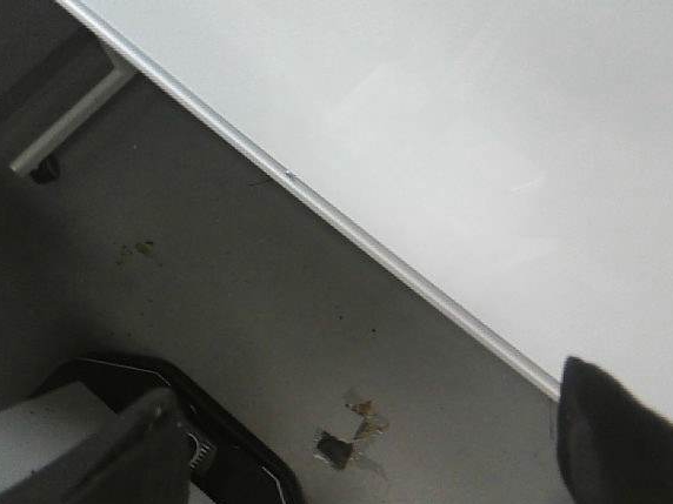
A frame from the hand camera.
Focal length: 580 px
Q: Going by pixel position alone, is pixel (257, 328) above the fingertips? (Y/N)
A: Y.
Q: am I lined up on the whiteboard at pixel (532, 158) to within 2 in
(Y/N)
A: N
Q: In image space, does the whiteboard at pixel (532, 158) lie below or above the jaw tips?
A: Above.
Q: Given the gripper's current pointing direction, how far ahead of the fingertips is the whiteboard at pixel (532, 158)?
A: 9.9 in.
